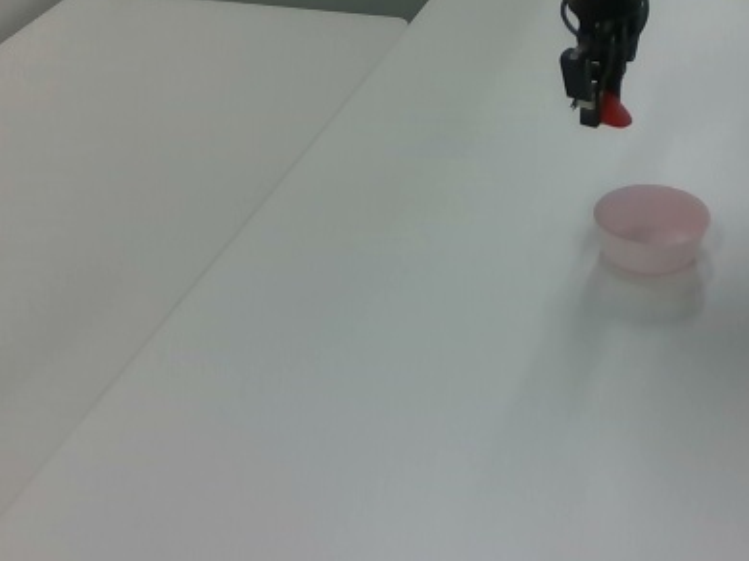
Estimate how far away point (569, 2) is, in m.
1.169
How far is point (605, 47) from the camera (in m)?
1.180
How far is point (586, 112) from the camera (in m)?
1.223
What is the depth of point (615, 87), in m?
1.252
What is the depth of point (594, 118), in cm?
122.7
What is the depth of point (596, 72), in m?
1.195
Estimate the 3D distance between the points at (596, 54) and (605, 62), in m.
0.014
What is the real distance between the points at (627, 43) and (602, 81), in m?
0.051
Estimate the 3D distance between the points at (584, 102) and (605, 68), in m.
0.046
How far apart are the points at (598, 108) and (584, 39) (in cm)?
8.4
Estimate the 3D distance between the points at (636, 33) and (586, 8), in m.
0.111
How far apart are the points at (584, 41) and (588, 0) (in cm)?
4.2
